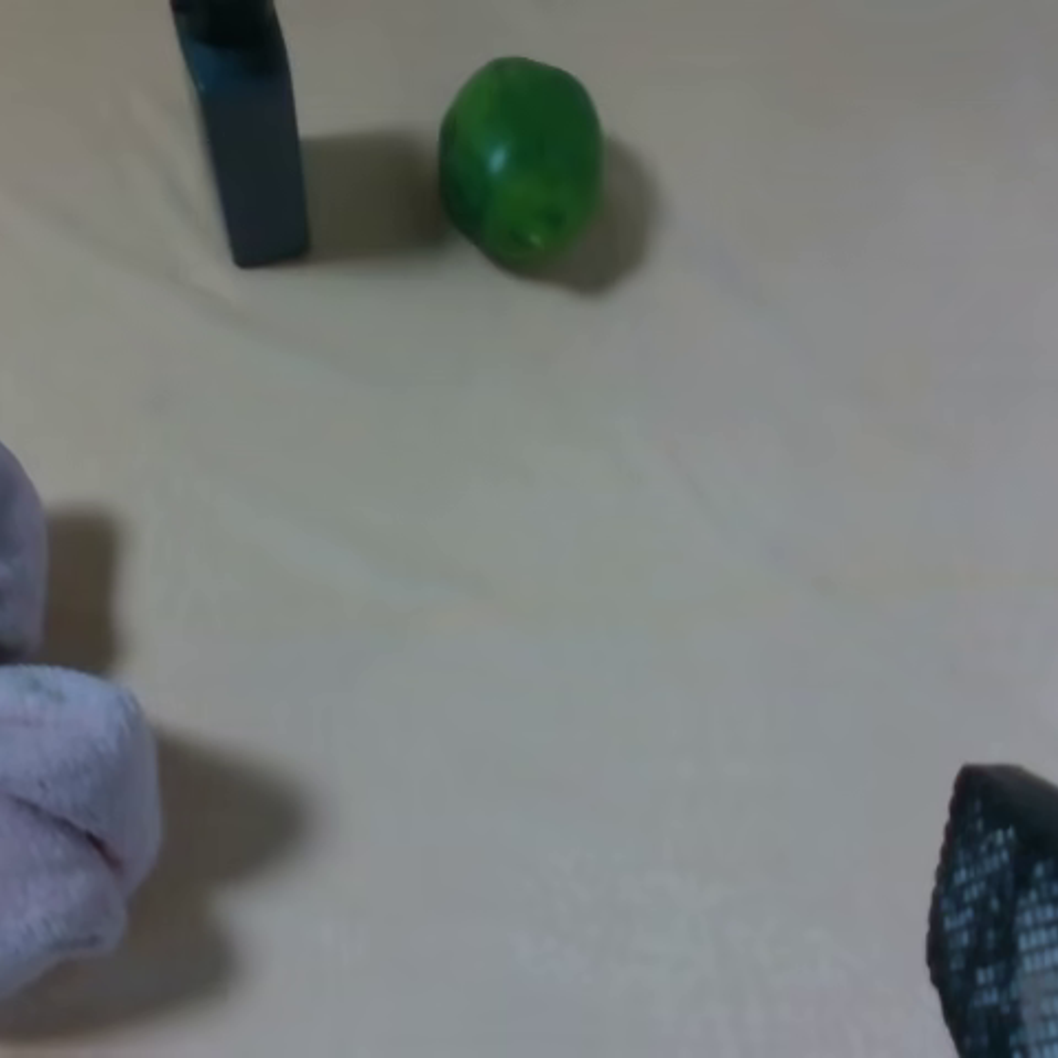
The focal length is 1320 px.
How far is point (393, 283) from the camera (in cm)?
53.4
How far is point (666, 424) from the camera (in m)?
0.502
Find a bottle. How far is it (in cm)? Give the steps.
Position in the image: (239, 122)
Endpoints: (202, 138), (295, 116)
Span in pixels = √((295 - 202)² + (138 - 116)²) = 96 px
Actual span ≈ 3.4 cm
Distance from the camera = focal length · actual span / span in pixels = 1320 · 3.4 / 96 = 46.8 cm
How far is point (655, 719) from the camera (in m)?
0.454
